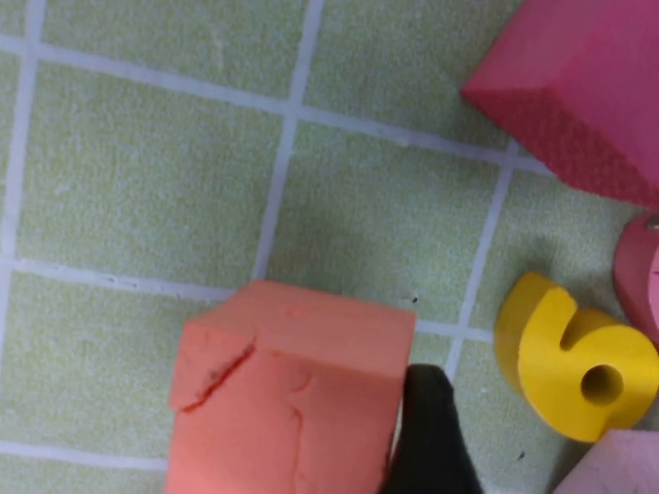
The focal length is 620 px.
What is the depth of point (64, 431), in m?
0.136
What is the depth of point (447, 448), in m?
0.083
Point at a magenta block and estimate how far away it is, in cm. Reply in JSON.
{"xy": [577, 93], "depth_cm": 10.5}
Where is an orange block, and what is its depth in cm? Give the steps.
Location: (289, 391)
Edge pixels: (172, 379), (396, 422)
Size in pixels = √((396 - 172)² + (422 - 379)²) = 228 px
Physical size ≈ 3.5 cm
Depth = focal length × physical size / size in pixels = 620 × 3.5 / 228 = 9.5 cm
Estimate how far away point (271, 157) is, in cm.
13.4
